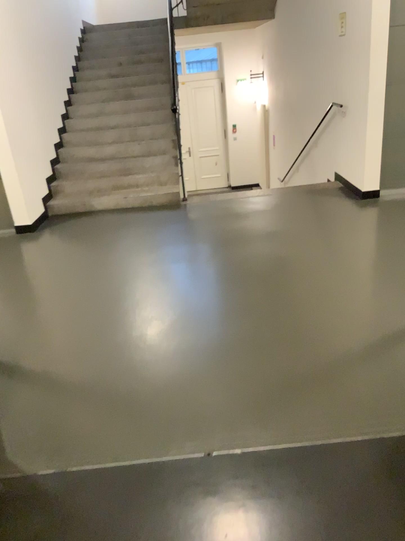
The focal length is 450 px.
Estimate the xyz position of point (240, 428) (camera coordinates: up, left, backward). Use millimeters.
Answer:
(-708, -168, -1944)

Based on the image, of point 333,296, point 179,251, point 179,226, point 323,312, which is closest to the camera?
point 323,312

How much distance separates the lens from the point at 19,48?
14.8 ft

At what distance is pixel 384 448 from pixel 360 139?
3.63 m

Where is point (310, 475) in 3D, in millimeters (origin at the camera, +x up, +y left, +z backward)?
(-791, -408, -1693)

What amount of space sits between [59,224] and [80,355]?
8.77 feet

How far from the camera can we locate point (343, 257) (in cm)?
344

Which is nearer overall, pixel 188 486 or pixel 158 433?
pixel 188 486

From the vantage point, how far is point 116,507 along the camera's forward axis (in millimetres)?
1638

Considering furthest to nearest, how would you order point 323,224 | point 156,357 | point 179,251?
1. point 323,224
2. point 179,251
3. point 156,357

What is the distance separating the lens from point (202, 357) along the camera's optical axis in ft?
8.09

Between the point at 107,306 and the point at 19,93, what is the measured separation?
2.71 metres

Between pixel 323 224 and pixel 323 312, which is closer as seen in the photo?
pixel 323 312

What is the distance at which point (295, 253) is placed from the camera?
11.9ft

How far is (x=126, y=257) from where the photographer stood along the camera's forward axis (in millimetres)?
3861

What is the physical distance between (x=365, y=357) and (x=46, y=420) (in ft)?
5.28

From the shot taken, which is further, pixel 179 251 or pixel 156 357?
pixel 179 251

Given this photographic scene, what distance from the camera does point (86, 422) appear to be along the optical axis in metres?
2.08

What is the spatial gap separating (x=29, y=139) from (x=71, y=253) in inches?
60.2

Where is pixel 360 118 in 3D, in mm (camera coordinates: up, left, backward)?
(1511, -1648, -4668)

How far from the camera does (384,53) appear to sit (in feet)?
13.8

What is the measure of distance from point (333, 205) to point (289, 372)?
2.83 metres

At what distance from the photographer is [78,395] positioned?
89.1 inches
